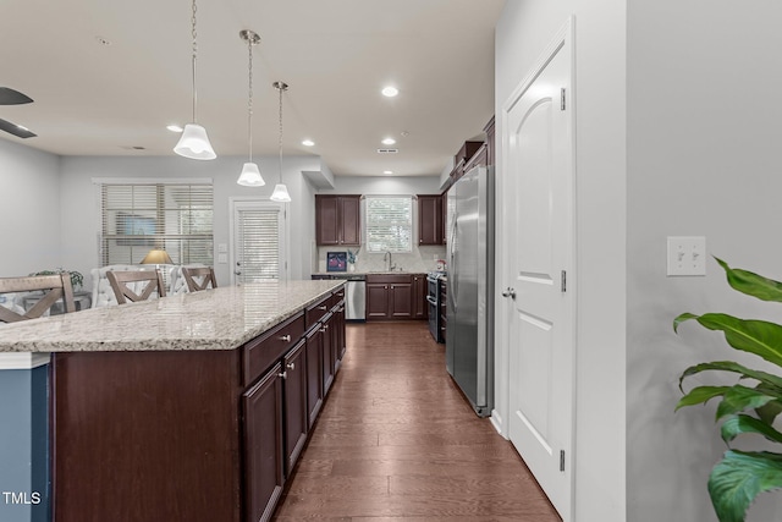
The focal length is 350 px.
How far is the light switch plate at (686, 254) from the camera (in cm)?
108.6
